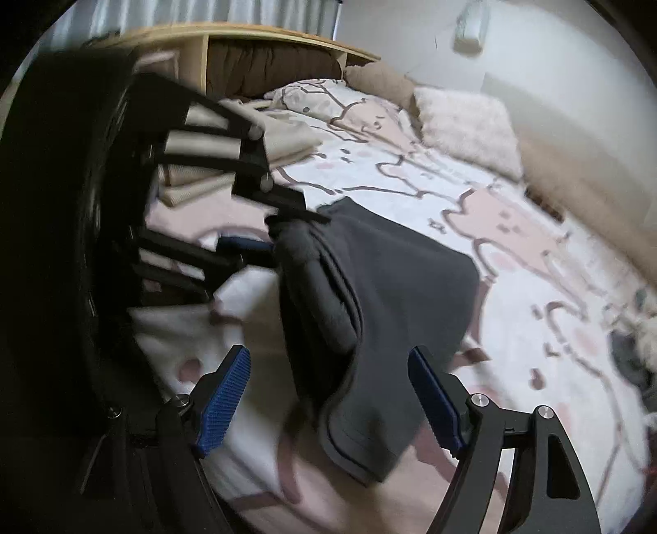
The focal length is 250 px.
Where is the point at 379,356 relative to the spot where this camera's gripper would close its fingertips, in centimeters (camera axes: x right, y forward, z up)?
(3.1, 3.3, -1.3)

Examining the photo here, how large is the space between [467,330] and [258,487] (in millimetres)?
187

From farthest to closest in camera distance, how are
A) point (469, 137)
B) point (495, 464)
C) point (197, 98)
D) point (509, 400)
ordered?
point (469, 137) → point (509, 400) → point (197, 98) → point (495, 464)

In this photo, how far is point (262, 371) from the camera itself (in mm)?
149

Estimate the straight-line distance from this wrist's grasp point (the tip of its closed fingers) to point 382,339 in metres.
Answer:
0.055

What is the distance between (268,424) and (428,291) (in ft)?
0.517

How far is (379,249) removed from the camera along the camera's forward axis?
227mm

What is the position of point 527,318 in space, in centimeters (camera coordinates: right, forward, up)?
(21.7, 21.9, -4.1)

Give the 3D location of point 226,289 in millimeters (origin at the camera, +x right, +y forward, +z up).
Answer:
(-79, 181, -5)

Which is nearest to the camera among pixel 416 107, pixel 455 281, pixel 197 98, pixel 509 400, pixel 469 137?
pixel 197 98

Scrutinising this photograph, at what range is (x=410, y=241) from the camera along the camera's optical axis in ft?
0.804

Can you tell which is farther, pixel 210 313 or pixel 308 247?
pixel 210 313

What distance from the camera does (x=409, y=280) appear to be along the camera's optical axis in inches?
8.11

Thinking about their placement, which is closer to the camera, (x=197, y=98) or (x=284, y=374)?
(x=197, y=98)

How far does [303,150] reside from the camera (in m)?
0.380

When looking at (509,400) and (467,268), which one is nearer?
(509,400)

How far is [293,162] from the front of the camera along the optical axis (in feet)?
1.278

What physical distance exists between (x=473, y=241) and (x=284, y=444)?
0.331m

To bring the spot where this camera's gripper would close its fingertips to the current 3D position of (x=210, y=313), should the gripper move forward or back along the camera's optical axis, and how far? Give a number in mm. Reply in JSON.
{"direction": "forward", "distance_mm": 36}

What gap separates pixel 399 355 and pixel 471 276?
0.118 metres

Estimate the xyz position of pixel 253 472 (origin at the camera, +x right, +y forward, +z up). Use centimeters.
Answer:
(-4.4, 11.0, -10.8)

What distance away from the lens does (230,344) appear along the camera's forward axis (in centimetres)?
15.5

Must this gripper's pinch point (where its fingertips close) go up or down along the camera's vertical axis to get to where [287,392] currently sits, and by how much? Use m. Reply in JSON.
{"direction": "down", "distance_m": 0.030}

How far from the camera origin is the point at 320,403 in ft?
0.438

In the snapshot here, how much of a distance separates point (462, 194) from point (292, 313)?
18.05 inches

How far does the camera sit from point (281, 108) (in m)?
0.690

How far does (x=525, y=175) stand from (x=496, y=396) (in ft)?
3.105
